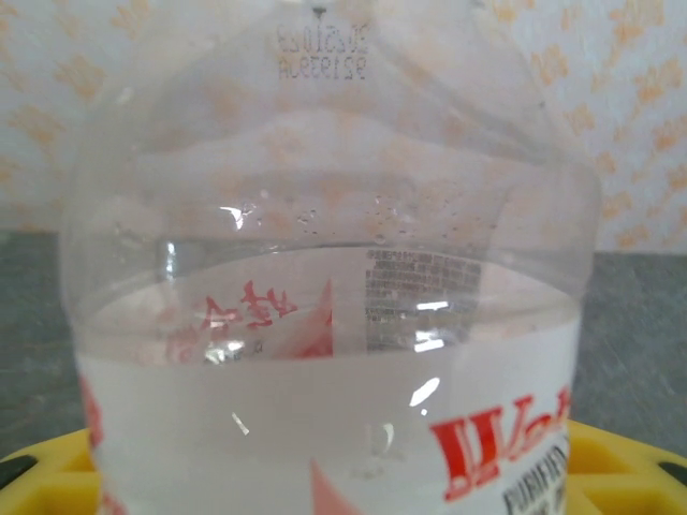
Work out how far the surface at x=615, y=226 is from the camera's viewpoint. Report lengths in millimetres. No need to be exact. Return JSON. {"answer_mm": 669}
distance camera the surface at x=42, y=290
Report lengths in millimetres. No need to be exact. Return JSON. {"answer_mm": 527}
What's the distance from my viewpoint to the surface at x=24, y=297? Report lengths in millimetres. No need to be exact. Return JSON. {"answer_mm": 517}
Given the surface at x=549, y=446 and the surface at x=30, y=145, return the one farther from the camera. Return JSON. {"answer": "surface at x=30, y=145"}
